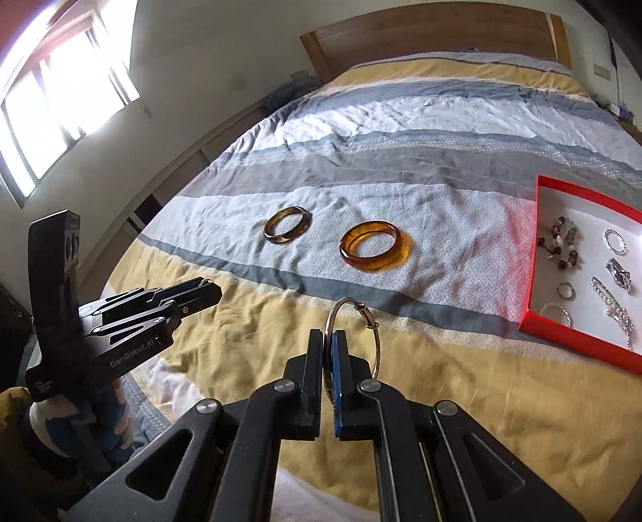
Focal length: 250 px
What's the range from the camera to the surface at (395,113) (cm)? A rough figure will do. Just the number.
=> 59
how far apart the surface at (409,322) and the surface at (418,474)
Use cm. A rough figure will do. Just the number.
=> 18
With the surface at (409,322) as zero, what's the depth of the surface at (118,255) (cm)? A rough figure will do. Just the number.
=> 83
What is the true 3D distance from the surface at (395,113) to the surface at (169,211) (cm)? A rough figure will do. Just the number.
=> 76
